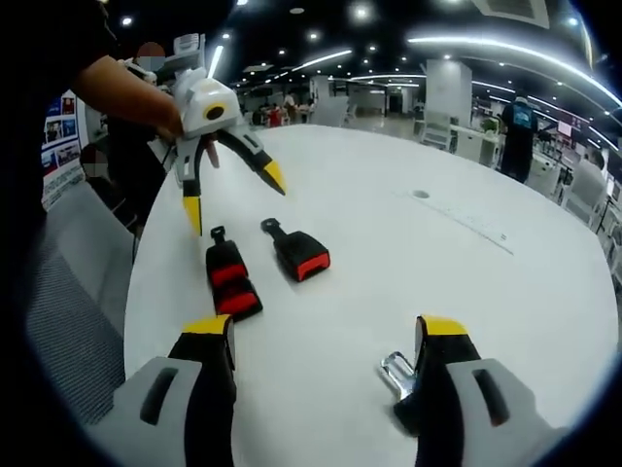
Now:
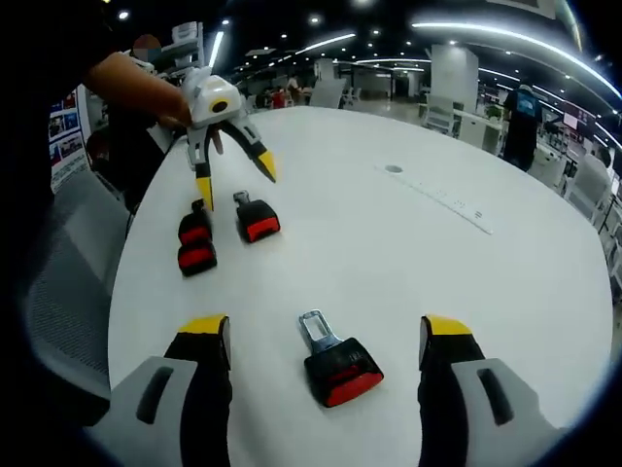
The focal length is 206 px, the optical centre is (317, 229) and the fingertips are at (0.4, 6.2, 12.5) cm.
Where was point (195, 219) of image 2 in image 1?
[223, 251]
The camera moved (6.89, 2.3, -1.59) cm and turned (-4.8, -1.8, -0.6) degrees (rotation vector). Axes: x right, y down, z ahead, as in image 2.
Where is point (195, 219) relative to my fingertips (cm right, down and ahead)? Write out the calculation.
Same point in image 1: (223, 251)
Lens distortion: too large to triangulate
Estimated depth ≈ 26.7 cm
Right of the camera ≈ -18.0 cm
Down from the camera ≈ -1.6 cm
Offset = (right, down, depth) - fingertips = (-18.0, -1.6, 26.7) - (0.4, 6.2, 12.5) = (-18.4, -7.8, 14.2) cm
Between the fingers? no
